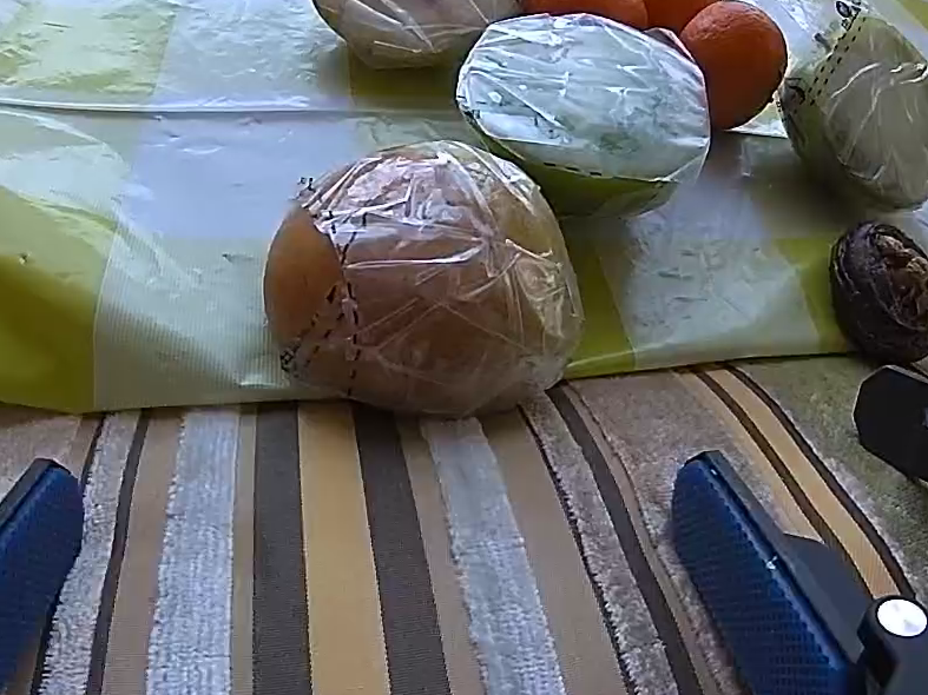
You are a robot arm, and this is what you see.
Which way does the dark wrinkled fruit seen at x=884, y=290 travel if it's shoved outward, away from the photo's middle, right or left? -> right
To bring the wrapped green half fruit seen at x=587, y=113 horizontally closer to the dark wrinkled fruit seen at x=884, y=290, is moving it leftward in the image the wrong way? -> yes
